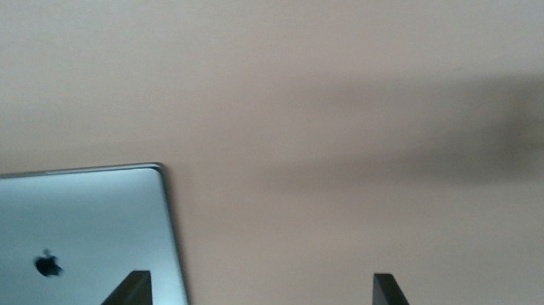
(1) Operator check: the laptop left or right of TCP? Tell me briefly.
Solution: That's left.
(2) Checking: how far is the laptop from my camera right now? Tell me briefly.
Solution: I'd say 42.8 cm.
